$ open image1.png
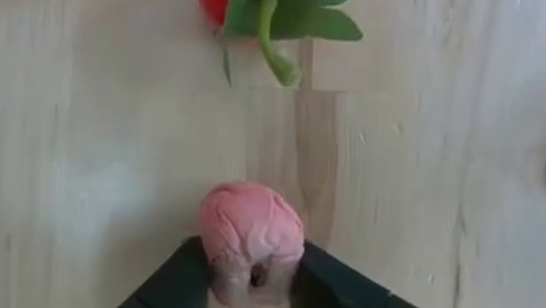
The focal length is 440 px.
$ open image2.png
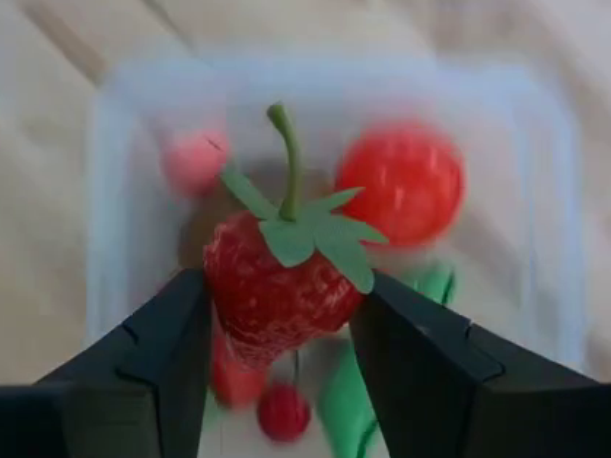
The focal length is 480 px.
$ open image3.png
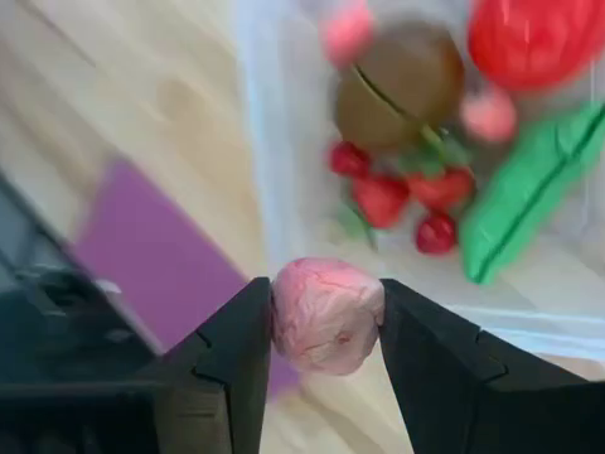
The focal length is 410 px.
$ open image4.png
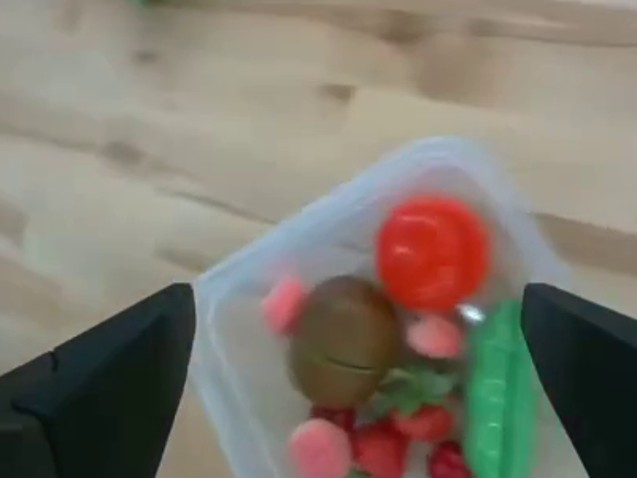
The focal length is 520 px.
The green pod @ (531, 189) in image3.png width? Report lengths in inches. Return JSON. {"value_in": 1.2}
